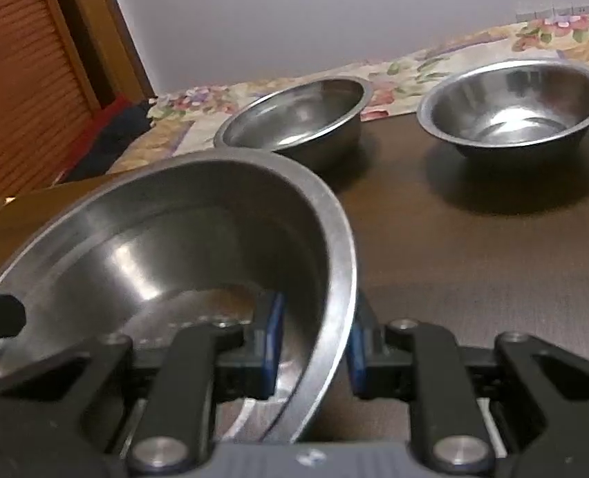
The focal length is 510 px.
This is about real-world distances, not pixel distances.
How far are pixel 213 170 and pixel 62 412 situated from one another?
133 millimetres

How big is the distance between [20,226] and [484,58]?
113.1 cm

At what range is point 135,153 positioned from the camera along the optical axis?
1.297 m

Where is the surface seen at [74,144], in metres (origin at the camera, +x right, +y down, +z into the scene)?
(-0.628, -0.257, 1.339)

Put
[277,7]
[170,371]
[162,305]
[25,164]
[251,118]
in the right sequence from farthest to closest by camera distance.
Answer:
[277,7], [25,164], [251,118], [162,305], [170,371]

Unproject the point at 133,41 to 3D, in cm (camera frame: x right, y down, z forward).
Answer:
(-82.4, -97.8, 235.5)

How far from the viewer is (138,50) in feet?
7.931

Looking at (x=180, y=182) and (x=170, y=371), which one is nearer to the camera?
(x=170, y=371)

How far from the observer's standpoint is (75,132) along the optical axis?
4.438ft

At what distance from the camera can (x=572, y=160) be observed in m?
0.287

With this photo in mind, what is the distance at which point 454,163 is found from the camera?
33.3 centimetres

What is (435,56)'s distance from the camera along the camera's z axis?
1.300 m

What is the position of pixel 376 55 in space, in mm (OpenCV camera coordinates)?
(361, -808, 2139)

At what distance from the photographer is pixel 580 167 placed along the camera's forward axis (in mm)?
279

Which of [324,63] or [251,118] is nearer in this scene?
[251,118]

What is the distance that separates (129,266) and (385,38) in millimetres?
2122

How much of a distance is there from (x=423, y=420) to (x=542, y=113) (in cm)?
32.5

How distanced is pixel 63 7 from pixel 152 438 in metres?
1.556

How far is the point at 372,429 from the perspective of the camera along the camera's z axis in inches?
7.54

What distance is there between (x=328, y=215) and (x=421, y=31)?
7.010 feet

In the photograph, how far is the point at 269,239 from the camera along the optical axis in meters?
0.183

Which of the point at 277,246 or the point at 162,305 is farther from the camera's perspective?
the point at 162,305

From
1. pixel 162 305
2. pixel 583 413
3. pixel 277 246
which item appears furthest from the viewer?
pixel 162 305
